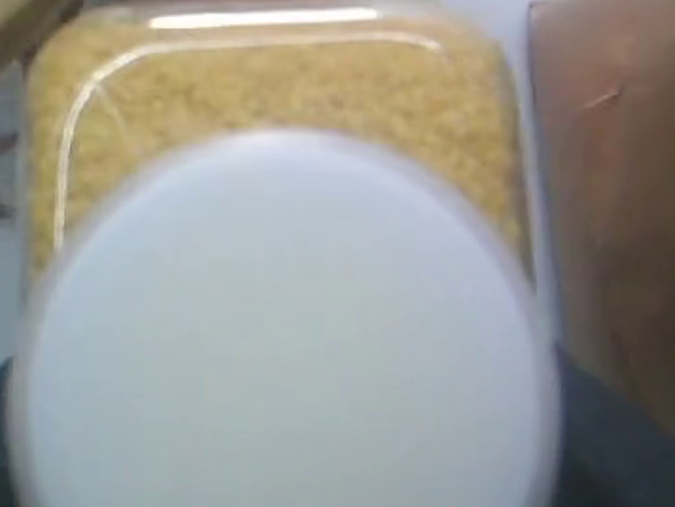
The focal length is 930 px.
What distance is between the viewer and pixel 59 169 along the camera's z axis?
0.085 metres

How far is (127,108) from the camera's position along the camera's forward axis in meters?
0.086

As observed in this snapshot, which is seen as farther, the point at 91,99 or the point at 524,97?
the point at 524,97

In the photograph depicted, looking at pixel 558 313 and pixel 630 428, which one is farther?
pixel 558 313

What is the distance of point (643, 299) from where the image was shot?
272 millimetres

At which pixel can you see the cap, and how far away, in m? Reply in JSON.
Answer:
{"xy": [284, 381], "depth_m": 0.069}

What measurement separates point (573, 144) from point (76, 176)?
0.244 m

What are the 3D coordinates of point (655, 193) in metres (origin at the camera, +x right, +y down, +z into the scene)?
(0.086, -0.016, 0.262)

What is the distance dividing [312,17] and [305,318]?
0.113 ft

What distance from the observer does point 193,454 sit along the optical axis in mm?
67

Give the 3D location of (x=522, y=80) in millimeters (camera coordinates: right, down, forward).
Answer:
(69, -63, 347)

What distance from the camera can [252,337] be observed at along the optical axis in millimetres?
69

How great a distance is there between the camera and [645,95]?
268 mm

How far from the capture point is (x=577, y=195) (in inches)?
11.98

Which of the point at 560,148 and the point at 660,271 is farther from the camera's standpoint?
the point at 560,148

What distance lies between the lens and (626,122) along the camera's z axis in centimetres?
27.7

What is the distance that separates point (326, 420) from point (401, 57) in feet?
0.125
